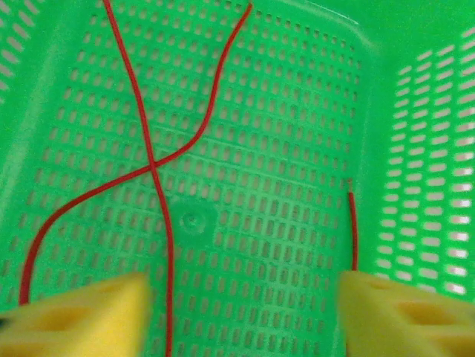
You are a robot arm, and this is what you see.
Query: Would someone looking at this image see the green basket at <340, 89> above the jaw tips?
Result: Yes.
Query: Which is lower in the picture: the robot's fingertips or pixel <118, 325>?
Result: Pixel <118, 325>.
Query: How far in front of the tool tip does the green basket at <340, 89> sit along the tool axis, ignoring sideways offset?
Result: 12.1 centimeters.
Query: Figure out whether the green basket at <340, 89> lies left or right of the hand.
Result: Right.
